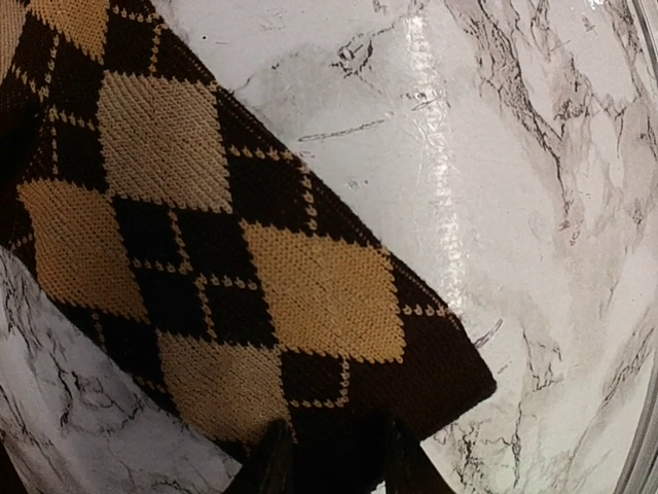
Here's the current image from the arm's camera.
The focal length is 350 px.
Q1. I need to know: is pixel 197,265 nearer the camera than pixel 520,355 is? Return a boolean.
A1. True

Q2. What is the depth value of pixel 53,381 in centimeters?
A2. 9 cm

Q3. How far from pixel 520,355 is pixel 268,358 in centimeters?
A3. 8 cm

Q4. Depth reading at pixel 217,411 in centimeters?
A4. 9 cm

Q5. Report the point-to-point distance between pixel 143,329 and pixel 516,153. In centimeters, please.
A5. 12 cm

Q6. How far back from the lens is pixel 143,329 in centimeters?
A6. 8 cm

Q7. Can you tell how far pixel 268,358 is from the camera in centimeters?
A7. 8 cm

